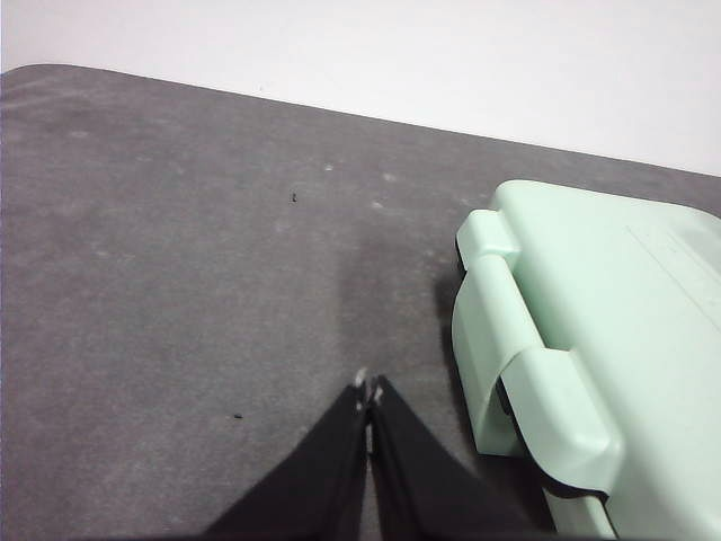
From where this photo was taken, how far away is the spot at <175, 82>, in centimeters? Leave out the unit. 65.4
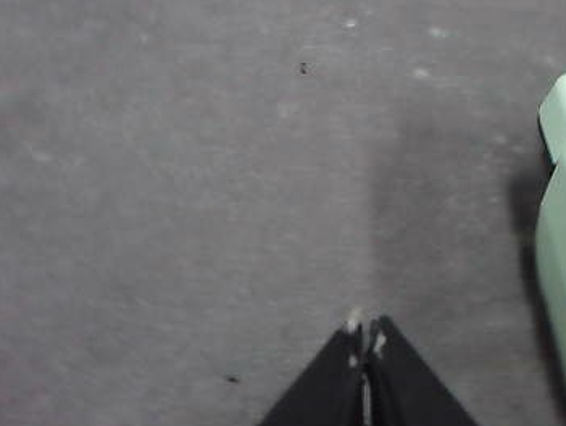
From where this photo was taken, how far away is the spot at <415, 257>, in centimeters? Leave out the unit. 31.2
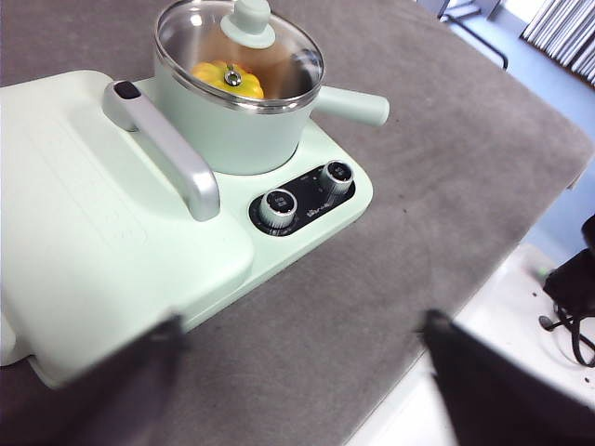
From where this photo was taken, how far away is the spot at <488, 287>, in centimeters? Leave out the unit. 50.4
